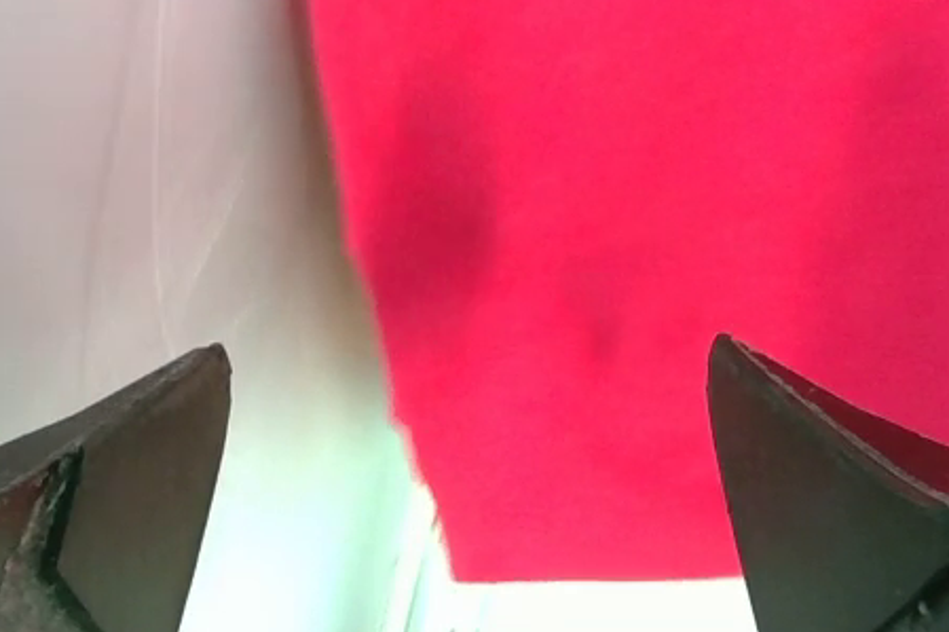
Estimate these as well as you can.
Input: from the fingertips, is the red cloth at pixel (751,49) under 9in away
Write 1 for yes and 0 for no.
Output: 1
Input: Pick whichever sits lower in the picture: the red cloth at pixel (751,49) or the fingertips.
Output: the fingertips
